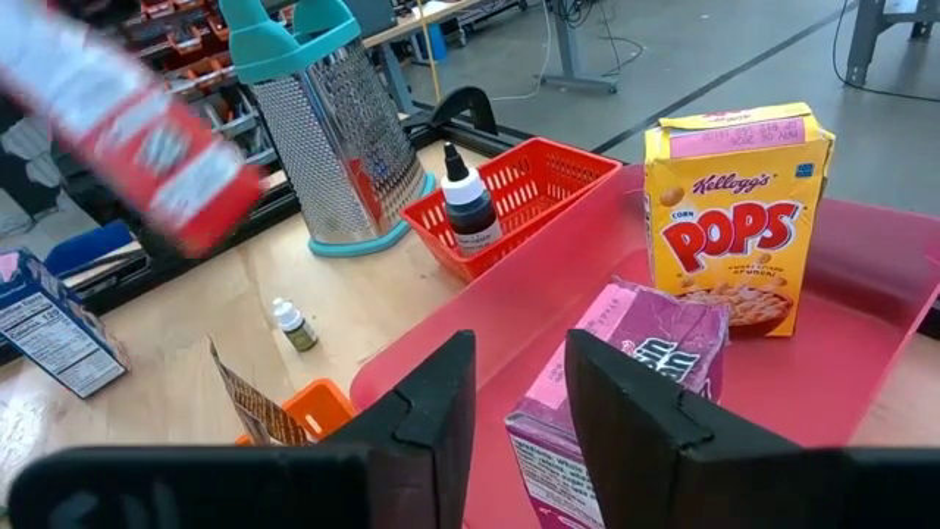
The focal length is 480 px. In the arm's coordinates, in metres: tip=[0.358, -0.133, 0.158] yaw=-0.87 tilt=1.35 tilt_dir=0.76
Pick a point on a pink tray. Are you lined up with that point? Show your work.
Pink tray: at (804, 379)
Where the gripper would land if lowered vertically: (552, 450)
Offset right in the image ≈ 0.129 m
Offset up in the image ≈ 0.098 m
Image right, in the arm's axes = (cos(yaw), sin(yaw)) = (cos(-0.87), sin(-0.87)) = (0.645, -0.764)
Image up, in the arm's axes = (-sin(yaw), cos(yaw)) = (0.764, 0.645)
Move = offset right · image right + offset up · image up = 0.129 · (0.645, -0.764) + 0.098 · (0.764, 0.645) = (0.158, -0.035) m
Goal = tip + move = (0.358, -0.133) + (0.158, -0.035) = (0.516, -0.168) m
Distance to move = √(0.158² + (-0.035)²) = 0.162 m
Lined up (within 0.02 m)? 0.162 ≥ 0.02, so no
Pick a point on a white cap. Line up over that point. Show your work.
White cap: at (288, 316)
Where the gripper would land if lowered vertically: (552, 450)
Offset right in the image ≈ -0.189 m
Offset up in the image ≈ 0.200 m
Image right, in the arm's axes = (cos(yaw), sin(yaw)) = (cos(-0.87), sin(-0.87)) = (0.645, -0.764)
Image up, in the arm's axes = (-sin(yaw), cos(yaw)) = (0.764, 0.645)
Move = offset right · image right + offset up · image up = -0.189 · (0.645, -0.764) + 0.200 · (0.764, 0.645) = (0.031, 0.273) m
Goal = tip + move = (0.358, -0.133) + (0.031, 0.273) = (0.389, 0.140) m
Distance to move = √(0.031² + 0.273²) = 0.275 m
Already lined up (within 0.02 m)? 0.275 ≥ 0.02, so no
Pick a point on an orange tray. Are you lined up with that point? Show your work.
Orange tray: at (544, 174)
Where the gripper would land if lowered vertically: (552, 450)
Offset right in the image ≈ 0.027 m
Offset up in the image ≈ 0.337 m
Image right, in the arm's axes = (cos(yaw), sin(yaw)) = (cos(-0.87), sin(-0.87)) = (0.645, -0.764)
Image up, in the arm's axes = (-sin(yaw), cos(yaw)) = (0.764, 0.645)
Move = offset right · image right + offset up · image up = 0.027 · (0.645, -0.764) + 0.337 · (0.764, 0.645) = (0.275, 0.197) m
Goal = tip + move = (0.358, -0.133) + (0.275, 0.197) = (0.633, 0.064) m
Distance to move = √(0.275² + 0.197²) = 0.338 m
Lined up (within 0.02 m)? 0.338 ≥ 0.02, so no
